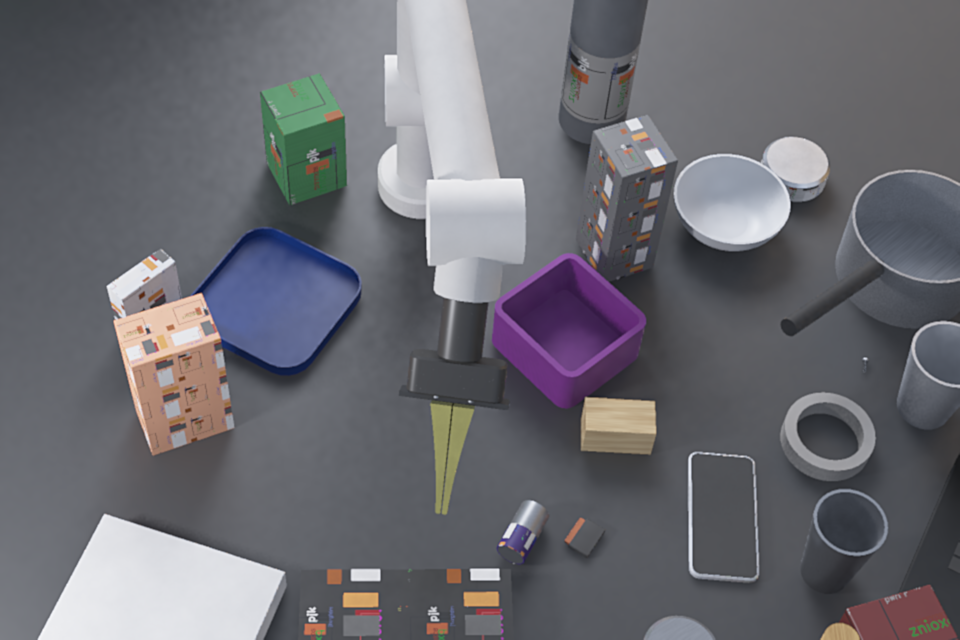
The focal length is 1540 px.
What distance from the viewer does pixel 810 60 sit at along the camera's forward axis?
6.861 feet

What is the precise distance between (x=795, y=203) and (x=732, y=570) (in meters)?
0.533

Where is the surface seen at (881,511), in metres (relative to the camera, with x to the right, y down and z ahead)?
(0.408, 0.195, 1.563)

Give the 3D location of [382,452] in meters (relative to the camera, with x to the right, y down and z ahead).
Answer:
(-0.108, 0.147, 1.705)

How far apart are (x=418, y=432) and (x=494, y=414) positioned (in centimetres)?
8.9

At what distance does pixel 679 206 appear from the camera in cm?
189.6

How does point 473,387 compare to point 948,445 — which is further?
point 948,445

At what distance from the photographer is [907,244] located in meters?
1.908

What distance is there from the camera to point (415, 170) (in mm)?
1856

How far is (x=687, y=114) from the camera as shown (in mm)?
2022

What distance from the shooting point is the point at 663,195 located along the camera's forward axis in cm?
175.5

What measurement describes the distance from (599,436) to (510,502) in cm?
12.2

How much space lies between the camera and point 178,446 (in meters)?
1.694

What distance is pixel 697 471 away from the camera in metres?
1.701

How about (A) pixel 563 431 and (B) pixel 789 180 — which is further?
(B) pixel 789 180

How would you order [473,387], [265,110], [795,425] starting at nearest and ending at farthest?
[473,387], [795,425], [265,110]

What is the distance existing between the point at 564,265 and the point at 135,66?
2.143 ft
